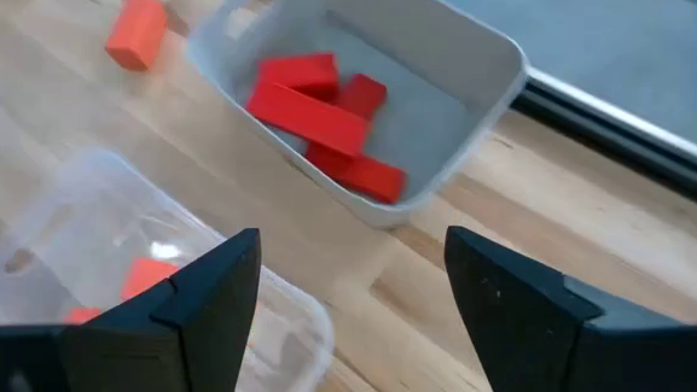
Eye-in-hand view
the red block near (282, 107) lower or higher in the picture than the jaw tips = higher
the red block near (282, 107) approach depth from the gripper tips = 193 millimetres
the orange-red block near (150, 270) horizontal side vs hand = left
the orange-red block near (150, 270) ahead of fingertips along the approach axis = 128 millimetres
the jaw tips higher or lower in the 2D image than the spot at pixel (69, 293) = higher
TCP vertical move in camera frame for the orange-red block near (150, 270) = down
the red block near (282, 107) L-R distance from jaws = 39 millimetres to the left
